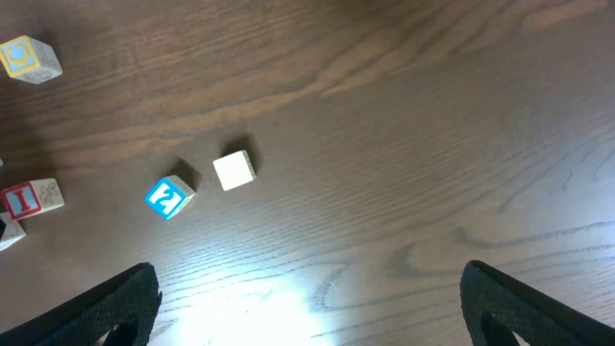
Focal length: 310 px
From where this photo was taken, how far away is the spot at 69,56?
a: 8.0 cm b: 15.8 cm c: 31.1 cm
c
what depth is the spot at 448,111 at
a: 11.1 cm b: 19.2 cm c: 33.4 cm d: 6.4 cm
c
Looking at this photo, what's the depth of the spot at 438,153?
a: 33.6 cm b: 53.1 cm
a
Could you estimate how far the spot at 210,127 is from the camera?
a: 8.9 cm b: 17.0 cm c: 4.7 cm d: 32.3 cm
d
